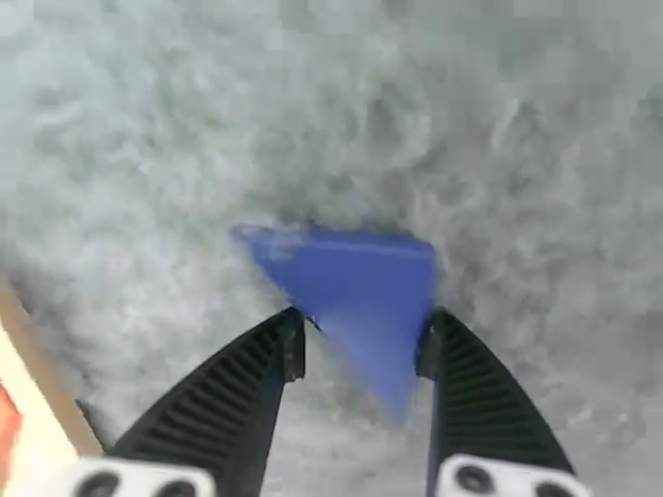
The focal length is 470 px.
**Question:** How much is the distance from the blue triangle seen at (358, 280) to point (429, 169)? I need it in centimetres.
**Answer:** 3.2 cm

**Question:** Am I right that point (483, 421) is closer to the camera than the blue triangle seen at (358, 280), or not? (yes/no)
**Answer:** yes

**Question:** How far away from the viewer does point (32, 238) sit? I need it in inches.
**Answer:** 4.9 in

